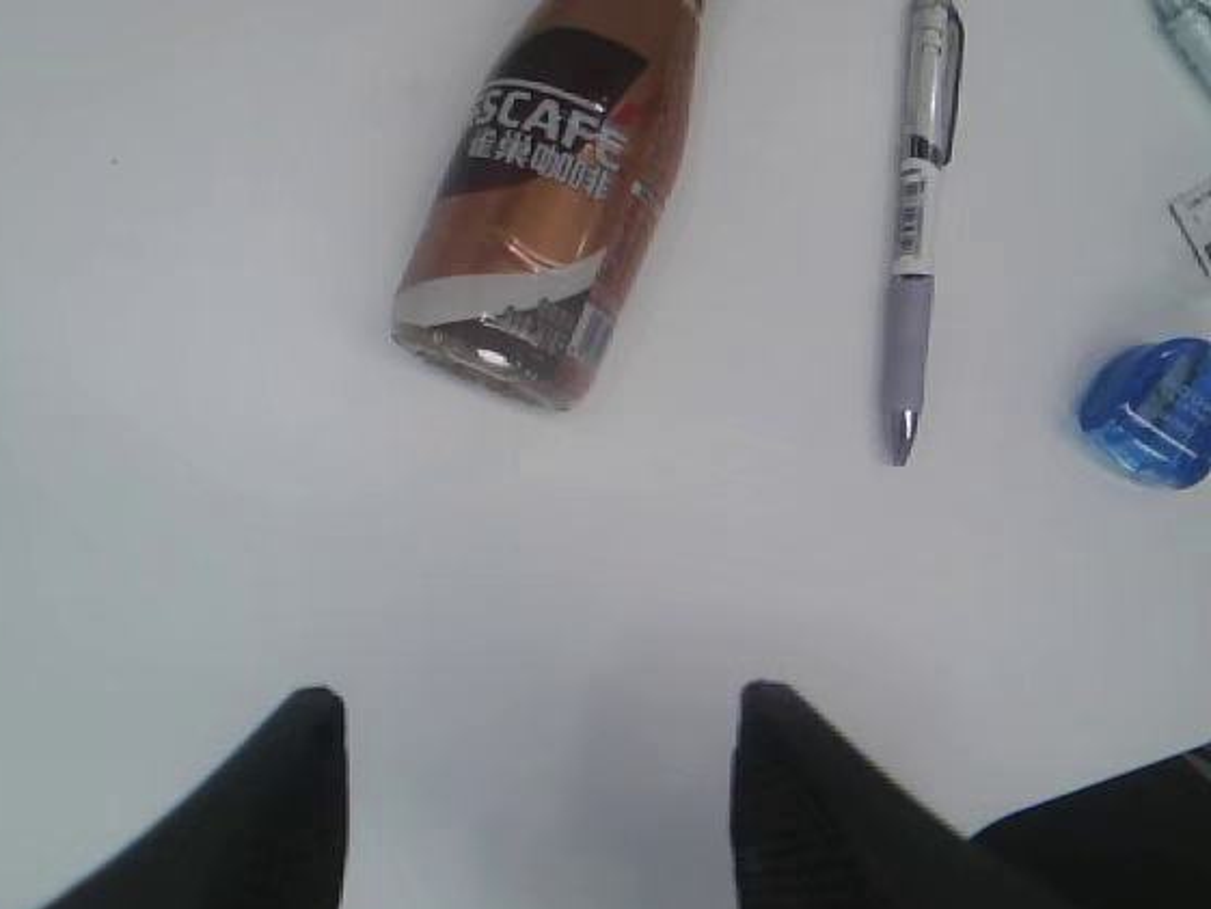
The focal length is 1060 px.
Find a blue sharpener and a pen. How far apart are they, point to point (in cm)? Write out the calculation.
Blue sharpener: at (1151, 411), depth ~ 30.7 cm
Pen: at (918, 214), depth ~ 31.1 cm
Gap in the image plane ~ 8.7 cm
Depth gap = 31.1 - 30.7 = 0.4 cm
Total distance = sqrt(gap in the image plane**2 + depth gap**2) = sqrt(8.7**2 + 0.4**2) = 8.7 cm
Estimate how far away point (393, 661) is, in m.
0.315
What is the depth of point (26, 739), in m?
0.312
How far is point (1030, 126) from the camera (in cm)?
32.0
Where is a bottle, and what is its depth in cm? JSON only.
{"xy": [545, 193], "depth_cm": 25.9}
